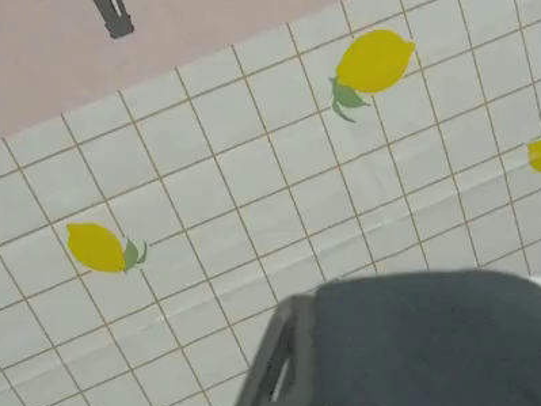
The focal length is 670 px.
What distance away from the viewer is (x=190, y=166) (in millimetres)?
571

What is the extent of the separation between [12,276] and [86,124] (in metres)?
0.143

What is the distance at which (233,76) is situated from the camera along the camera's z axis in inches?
22.11

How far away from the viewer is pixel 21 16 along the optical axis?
1.714 feet

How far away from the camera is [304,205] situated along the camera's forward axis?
23.46 inches

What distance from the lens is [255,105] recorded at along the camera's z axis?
570 mm

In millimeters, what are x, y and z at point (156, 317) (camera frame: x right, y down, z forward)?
(-103, 102, 592)

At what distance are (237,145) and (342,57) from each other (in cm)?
11.6

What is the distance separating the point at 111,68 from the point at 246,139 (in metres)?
0.121

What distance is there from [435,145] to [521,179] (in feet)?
0.316

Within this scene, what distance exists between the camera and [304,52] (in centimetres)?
56.8

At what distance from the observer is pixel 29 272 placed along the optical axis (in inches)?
22.16

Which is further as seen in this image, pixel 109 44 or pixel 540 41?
pixel 540 41

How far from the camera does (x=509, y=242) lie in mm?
641

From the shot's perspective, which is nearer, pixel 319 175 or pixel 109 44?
pixel 109 44

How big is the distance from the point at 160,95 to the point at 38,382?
10.84 inches

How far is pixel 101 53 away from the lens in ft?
1.769

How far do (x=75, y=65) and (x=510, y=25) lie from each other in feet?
1.225

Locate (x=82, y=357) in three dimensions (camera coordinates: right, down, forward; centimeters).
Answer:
(-16.9, 13.8, 58.8)

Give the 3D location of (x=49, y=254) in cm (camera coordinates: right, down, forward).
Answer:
(-18.7, 4.4, 56.3)
